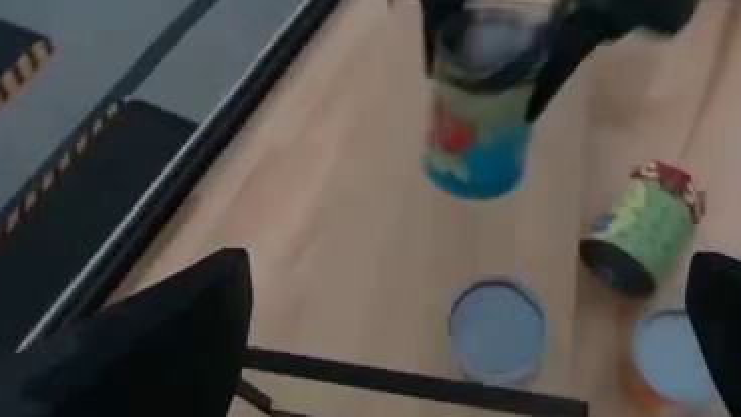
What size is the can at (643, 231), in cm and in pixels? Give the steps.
True size ≈ 10.5 cm
Edge pixels: (606, 283), (687, 173)
Size in the image = √((687 − 606)² + (283 − 173)²) = 137 px
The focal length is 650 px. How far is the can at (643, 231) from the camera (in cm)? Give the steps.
Depth = focal length × true size ÷ size in the image = 650 × 10.5 ÷ 137 = 49.8 cm
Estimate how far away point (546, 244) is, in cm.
48.4
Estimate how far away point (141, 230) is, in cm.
56.6
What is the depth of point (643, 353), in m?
0.428
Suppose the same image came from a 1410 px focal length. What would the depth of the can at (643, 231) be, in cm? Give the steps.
Depth = focal length × true size ÷ size in the image = 1410 × 10.5 ÷ 137 = 108.1 cm
